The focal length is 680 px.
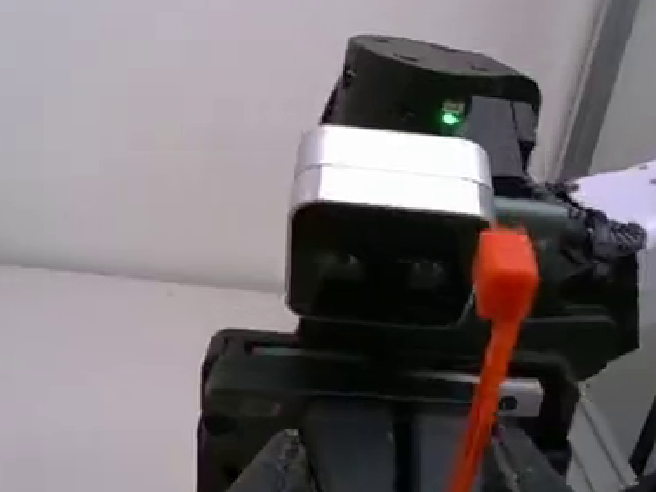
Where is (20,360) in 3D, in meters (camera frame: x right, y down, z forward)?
(-0.342, 0.127, 0.797)

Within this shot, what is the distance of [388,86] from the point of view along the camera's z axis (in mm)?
223

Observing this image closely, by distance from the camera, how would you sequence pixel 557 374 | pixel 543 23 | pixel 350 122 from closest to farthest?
pixel 557 374 < pixel 350 122 < pixel 543 23

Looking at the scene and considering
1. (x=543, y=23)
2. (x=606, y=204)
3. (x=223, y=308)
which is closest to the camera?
(x=606, y=204)

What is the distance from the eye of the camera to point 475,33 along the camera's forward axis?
847mm

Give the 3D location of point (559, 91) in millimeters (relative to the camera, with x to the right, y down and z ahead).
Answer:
(311, -208, 878)

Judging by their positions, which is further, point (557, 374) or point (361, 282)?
point (557, 374)

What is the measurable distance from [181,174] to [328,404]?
79.7 cm

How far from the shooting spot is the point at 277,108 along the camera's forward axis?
889 mm

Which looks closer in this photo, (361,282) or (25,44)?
(361,282)

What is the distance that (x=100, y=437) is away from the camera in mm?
707

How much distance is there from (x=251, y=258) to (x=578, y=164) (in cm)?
47.3

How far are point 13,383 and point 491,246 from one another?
781 millimetres

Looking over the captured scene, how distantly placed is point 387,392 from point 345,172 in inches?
2.50

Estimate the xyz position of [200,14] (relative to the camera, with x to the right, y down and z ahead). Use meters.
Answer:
(-0.155, -0.284, 0.837)

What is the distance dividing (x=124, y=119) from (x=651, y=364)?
781 mm

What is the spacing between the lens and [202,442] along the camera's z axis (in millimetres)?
179

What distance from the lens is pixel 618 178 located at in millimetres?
316

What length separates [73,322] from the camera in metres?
0.877

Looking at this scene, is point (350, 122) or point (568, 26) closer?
point (350, 122)

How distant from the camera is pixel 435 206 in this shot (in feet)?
0.440

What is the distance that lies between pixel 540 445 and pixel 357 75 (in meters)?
0.135

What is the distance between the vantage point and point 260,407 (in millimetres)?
170
